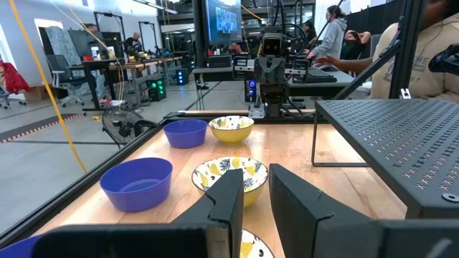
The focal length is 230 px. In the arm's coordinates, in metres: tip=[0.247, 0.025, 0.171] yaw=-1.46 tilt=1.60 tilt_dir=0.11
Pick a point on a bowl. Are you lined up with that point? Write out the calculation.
Bowl: pixel (136, 181)
Going straight down, the gripper lands: below the picture
Offset right in the picture ≈ -0.206 m
Offset up in the picture ≈ 0.302 m
Picture right, in the arm's axes = (cos(yaw), sin(yaw)) = (cos(-1.46), sin(-1.46)) = (0.111, -0.994)
Picture up, in the arm's axes = (-sin(yaw), cos(yaw)) = (0.994, 0.111)
Move = offset right * picture right + offset up * picture up = -0.206 * (0.111, -0.994) + 0.302 * (0.994, 0.111) = (0.277, 0.238) m
Goal = tip + move = (0.247, 0.025) + (0.277, 0.238) = (0.524, 0.263) m
Length of the move = sqrt(0.277^2 + 0.238^2) = 0.365 m
Lined up (within 0.02 m)? 0.365 >= 0.02, so no
